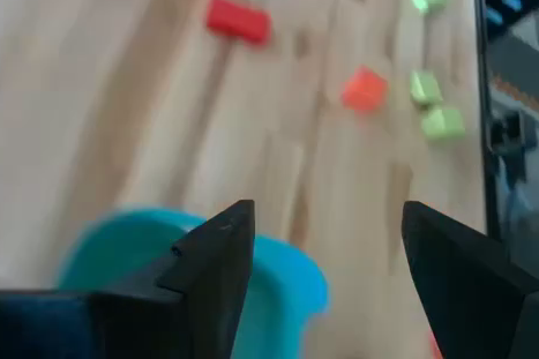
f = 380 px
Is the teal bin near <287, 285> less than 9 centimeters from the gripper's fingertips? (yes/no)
no
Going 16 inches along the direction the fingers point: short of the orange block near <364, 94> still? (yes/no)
no
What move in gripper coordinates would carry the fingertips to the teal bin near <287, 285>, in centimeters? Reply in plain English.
The hand-frame displacement from the fingertips to the teal bin near <287, 285> is 2.0 centimeters to the left, 12.0 centimeters down and 11.8 centimeters forward.
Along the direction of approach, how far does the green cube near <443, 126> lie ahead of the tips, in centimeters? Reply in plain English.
Measured along the approach axis, the fingertips are short of the green cube near <443, 126> by 28.8 centimeters.
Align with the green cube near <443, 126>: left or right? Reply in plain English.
To grasp the green cube near <443, 126>, the jaws have to slide right.
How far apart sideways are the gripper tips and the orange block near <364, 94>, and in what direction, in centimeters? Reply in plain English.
To be in line with the orange block near <364, 94>, the fingertips should slide 5.0 centimeters to the right.
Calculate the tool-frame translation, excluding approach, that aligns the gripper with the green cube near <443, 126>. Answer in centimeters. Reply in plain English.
The alignment correction needed for the green cube near <443, 126> in the end effector's frame is 14.0 centimeters to the right and 5.2 centimeters down.
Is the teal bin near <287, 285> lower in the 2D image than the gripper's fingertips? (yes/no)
Yes.
